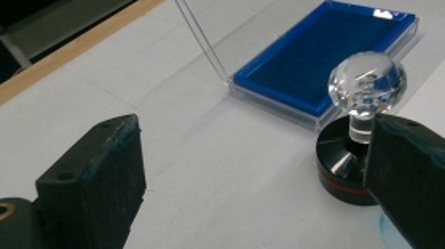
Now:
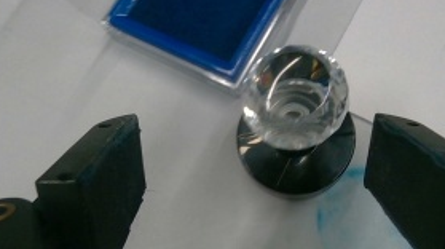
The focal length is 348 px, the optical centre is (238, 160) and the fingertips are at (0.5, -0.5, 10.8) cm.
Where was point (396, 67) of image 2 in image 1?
out of view
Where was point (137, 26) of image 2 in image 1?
[252, 83]
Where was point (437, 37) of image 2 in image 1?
out of view
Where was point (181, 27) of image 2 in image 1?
[284, 85]
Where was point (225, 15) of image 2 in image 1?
[318, 79]
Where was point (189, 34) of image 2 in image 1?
[289, 88]
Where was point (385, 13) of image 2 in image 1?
[444, 88]
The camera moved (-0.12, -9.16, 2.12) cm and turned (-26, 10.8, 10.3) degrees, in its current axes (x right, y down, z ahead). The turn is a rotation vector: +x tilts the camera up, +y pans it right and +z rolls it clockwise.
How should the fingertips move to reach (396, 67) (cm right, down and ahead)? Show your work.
Same point in image 1: out of view, so can't triangulate
Depth ≈ 17.7 cm
Right of the camera = (x − centre x) × depth ÷ focal length = (396 − 238) × 17.7 ÷ 348 = 8.0 cm
Down from the camera = (y − centre y) × depth ÷ focal length = (67 − 160) × 17.7 ÷ 348 = -4.7 cm
Offset = (right, down, depth) − fingertips = (8.0, -4.7, 17.7) − (0.5, -0.5, 10.8) = (7.5, -4.2, 6.9) cm
Is that point where the fingertips would close? no
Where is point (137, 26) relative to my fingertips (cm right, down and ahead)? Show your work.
Same point in image 1: (252, 83)
Lens distortion: small
Without the rotation = (252, 83) rotated by (26, -10.8, -10.3) degrees = (145, -114)
Parallax in y = -114 − 26 = -140 px
Pixels from centre = -114 − 160 = -274 px
Depth = (focal length × move down − pixels from centre × move ahead) ÷ parallax = (348 × (-9.16) − (-274) × 2.12) ÷ (-140) = (-3187.68 − (-580.88)) ÷ (-140) = -2606.8 ÷ (-140) = 18.6 cm
Right of the camera = (x − centre x) × depth ÷ focal length = (137 − 238) × 18.6 ÷ 348 = -5.4 cm
Down from the camera = (y − centre y) × depth ÷ focal length = (26 − 160) × 18.6 ÷ 348 = -7.2 cm
Offset = (right, down, depth) − fingertips = (-5.4, -7.2, 18.6) − (0.5, -0.5, 10.8) = (-5.9, -6.7, 7.8) cm
Is that point where the fingertips would close? no
